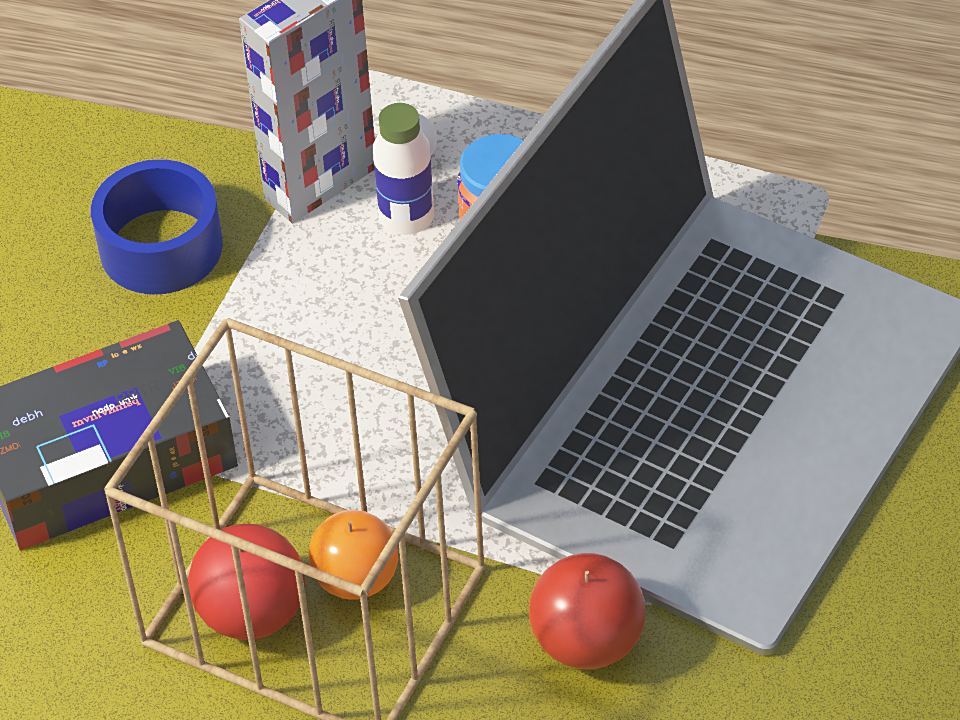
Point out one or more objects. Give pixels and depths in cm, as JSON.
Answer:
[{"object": "laptop", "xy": [669, 355], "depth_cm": 194.5}]

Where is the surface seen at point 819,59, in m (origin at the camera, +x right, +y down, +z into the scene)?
(0.395, -0.349, 3.108)

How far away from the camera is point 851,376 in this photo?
75.94 inches

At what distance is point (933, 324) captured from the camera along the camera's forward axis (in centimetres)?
195.7

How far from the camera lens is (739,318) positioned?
6.450 feet

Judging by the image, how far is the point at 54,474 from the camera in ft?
6.026

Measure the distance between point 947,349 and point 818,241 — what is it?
0.136 m

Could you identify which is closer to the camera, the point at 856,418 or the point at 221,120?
the point at 856,418

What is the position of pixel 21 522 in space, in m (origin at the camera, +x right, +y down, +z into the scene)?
(-0.317, 0.112, 1.848)

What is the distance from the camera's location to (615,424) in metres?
1.909

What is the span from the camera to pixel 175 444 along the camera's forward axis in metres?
1.860

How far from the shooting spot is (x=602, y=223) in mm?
1909

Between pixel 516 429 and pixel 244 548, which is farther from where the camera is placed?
pixel 516 429

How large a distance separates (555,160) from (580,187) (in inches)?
1.76

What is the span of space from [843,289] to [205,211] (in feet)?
1.571

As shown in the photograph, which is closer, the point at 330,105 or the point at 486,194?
the point at 486,194

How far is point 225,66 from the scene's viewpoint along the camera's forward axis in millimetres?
3132

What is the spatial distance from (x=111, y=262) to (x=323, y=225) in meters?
0.166
